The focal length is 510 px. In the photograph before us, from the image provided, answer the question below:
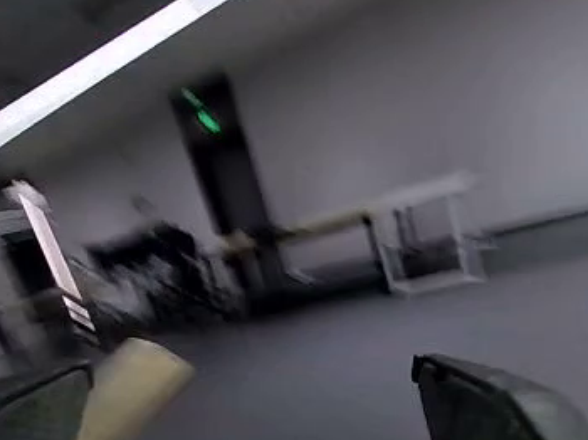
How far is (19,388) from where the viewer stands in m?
0.070

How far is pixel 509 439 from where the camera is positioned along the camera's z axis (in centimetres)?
6.5

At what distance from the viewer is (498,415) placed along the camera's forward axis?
2.68 inches

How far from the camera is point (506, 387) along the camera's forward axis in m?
0.072

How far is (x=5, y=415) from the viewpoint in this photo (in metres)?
0.065
